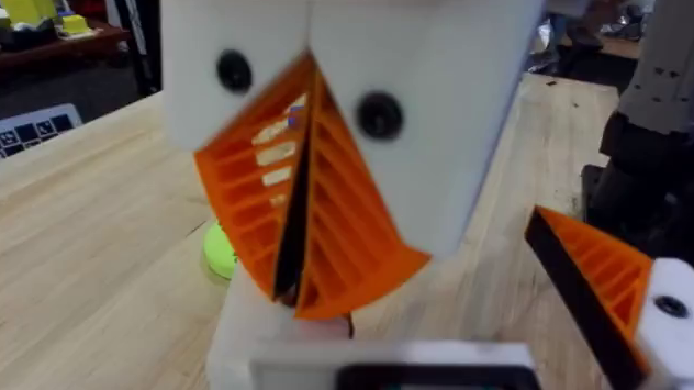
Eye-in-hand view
Need depth of the point at (143, 369) from the camera. Use cm. 29.7 cm
What's the depth to the point at (437, 64)? Use cm. 8.6 cm
Compare the point at (414, 78) with the point at (652, 153): which one is closer to the camera? The point at (414, 78)
I'd like the distance from the camera to the point at (572, 184). Use cm. 53.1 cm
Could you estimate how far the point at (238, 63) is from the camera? Use cm. 11.2 cm
